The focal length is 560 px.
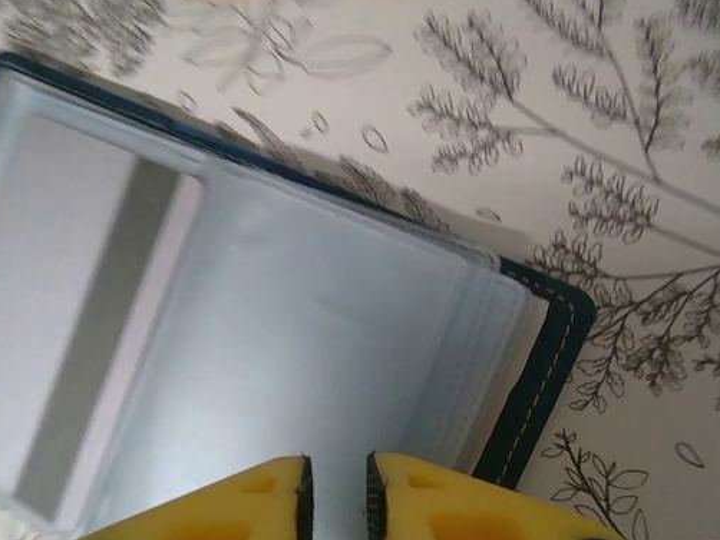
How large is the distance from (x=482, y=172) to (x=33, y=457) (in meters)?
0.120

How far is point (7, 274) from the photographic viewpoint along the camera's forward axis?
0.426ft

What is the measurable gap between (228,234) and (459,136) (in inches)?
2.07

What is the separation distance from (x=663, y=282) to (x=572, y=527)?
60 millimetres

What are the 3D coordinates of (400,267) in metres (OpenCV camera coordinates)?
(0.008, -0.001, 0.108)

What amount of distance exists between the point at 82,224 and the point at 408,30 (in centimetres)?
8.5

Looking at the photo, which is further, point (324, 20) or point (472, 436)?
point (324, 20)

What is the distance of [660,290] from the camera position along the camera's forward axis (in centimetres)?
10.9

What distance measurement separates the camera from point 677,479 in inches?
4.18

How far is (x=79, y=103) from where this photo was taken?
0.129 m

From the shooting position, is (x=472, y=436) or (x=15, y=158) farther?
(x=15, y=158)

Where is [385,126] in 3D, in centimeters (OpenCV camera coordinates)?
(0.5, -3.1, 12.2)

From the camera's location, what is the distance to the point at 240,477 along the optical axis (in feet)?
0.262

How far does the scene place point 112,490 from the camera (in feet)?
0.395

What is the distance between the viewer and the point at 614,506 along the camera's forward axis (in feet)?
0.355

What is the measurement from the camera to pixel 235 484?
0.078 metres

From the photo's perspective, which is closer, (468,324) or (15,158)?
(468,324)

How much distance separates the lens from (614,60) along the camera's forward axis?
0.369ft

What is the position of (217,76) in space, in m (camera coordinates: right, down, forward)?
(-0.034, -0.046, 0.132)

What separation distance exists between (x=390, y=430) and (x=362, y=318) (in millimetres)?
22

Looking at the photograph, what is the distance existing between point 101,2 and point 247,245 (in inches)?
3.20
